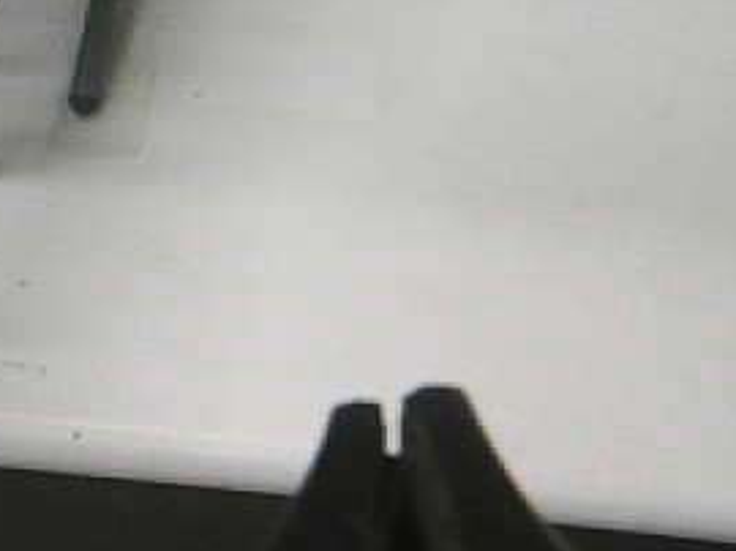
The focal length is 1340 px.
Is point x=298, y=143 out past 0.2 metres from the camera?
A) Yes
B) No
A
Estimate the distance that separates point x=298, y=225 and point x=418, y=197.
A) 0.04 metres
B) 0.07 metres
A
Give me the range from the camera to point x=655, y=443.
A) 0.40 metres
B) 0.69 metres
A
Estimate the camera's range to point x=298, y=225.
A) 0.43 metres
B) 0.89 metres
A
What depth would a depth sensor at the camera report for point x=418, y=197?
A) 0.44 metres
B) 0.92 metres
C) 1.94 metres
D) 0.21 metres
A
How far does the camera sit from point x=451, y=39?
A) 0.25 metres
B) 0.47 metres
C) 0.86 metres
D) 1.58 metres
B
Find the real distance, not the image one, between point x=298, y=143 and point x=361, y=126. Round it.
0.02 metres.
